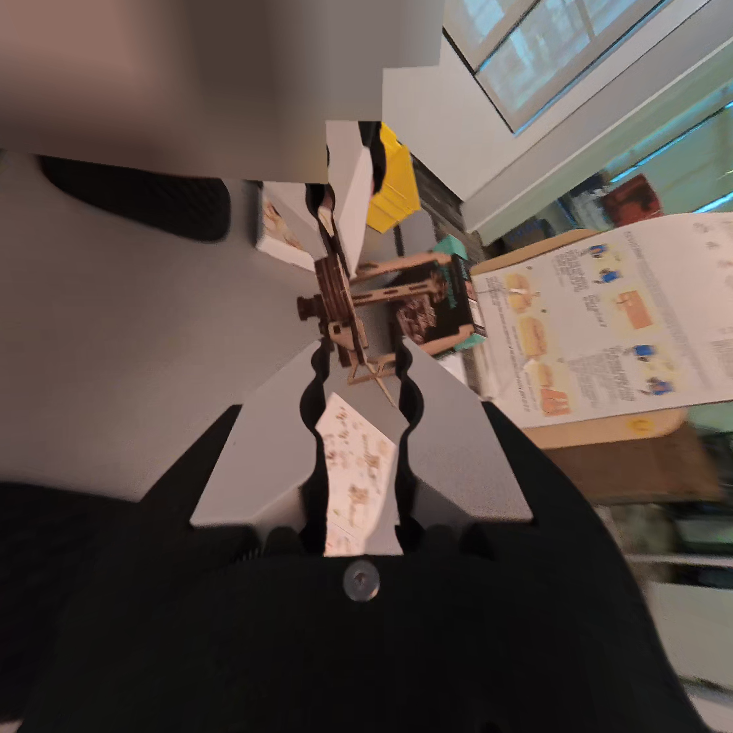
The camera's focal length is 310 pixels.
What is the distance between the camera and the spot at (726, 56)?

219 cm

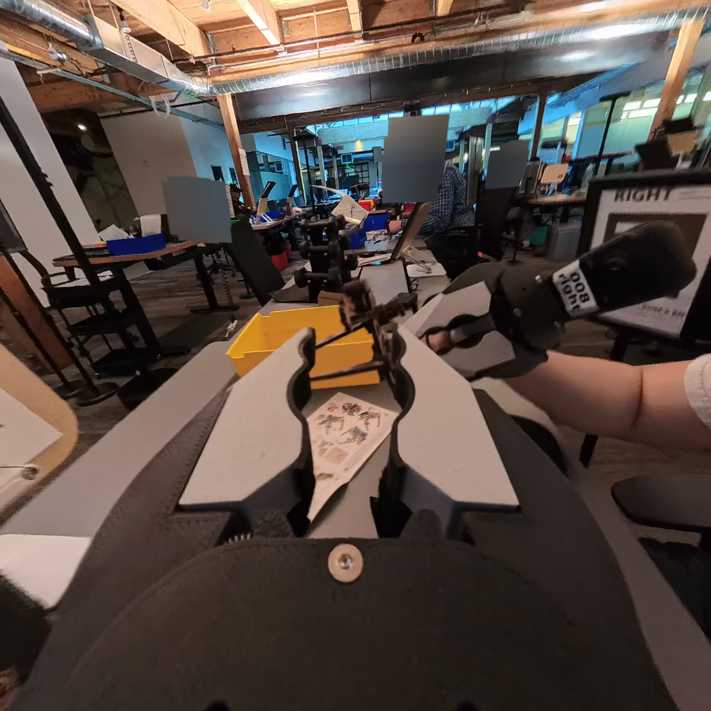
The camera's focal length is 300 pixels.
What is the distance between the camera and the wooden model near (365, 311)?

17 cm

